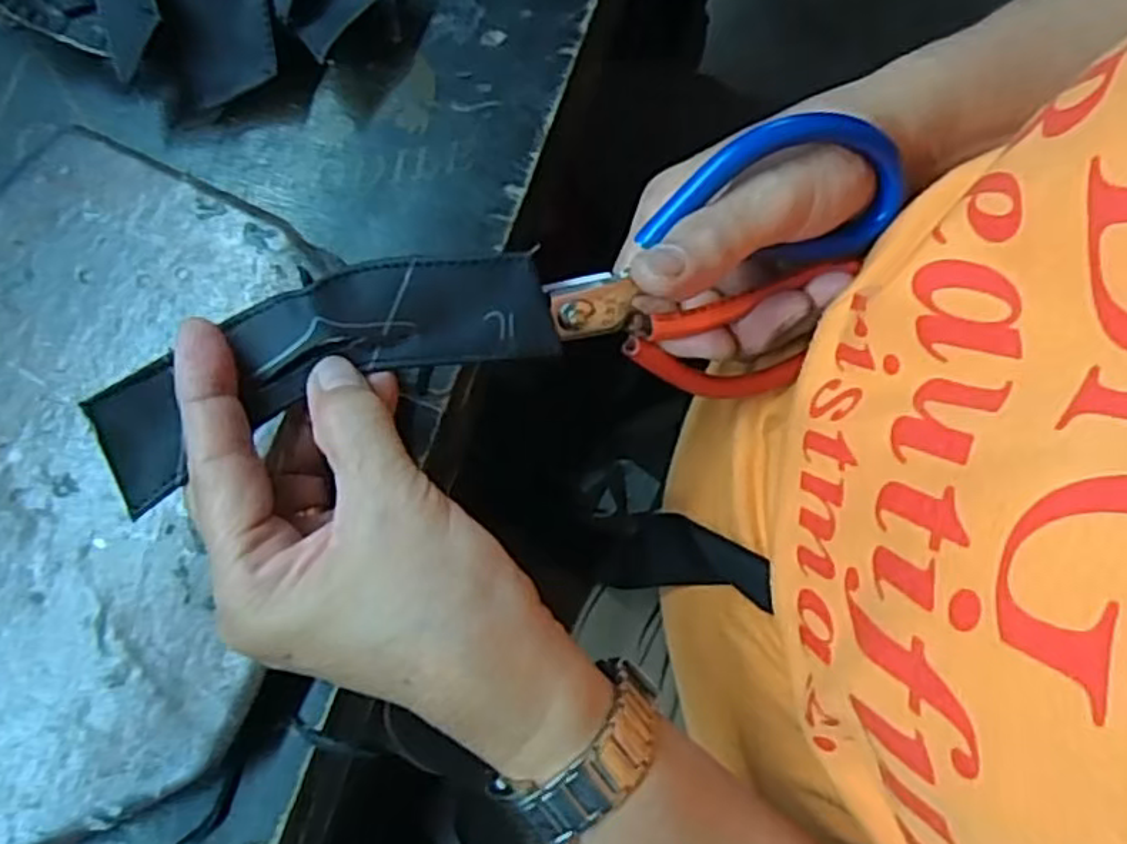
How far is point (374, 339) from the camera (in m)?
0.24
